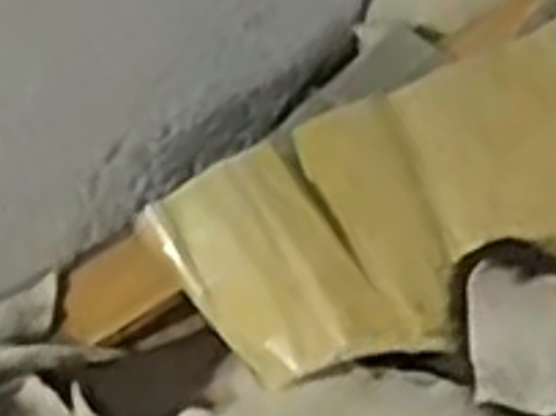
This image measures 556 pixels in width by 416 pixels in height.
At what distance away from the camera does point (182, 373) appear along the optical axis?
0.720 m

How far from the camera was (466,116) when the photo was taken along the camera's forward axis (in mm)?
736

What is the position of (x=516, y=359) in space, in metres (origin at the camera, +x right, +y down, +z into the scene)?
(0.104, 0.066, 0.661)

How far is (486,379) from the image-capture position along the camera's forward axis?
660mm

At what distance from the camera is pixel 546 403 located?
25.54 inches

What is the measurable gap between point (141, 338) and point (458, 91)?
0.641 ft

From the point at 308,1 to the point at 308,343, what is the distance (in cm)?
19.8

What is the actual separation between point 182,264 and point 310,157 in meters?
0.079

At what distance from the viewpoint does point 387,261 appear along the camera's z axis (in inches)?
27.42

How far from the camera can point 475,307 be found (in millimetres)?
668

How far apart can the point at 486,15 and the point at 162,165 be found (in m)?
0.181

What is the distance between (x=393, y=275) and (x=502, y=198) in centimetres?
6.5

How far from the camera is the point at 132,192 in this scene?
29.99 inches

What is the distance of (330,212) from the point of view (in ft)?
2.323

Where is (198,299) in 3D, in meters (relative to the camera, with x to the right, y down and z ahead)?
(-0.036, 0.042, 0.700)

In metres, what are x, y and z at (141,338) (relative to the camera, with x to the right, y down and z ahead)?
(-0.066, 0.063, 0.737)

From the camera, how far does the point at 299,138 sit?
2.361 ft
